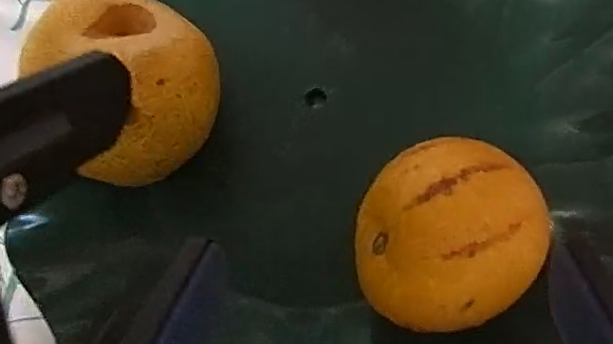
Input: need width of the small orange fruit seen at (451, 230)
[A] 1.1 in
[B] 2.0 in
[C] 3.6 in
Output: [B] 2.0 in
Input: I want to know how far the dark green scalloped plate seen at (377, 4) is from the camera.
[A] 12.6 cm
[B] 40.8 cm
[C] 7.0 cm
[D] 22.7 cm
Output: [D] 22.7 cm
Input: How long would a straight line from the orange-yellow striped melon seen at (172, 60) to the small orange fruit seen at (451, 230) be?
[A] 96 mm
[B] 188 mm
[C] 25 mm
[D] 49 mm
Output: [A] 96 mm
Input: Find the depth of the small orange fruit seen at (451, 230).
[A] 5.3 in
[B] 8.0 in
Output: [A] 5.3 in
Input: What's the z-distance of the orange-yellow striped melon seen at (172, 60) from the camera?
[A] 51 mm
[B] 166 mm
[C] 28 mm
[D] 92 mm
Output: [B] 166 mm
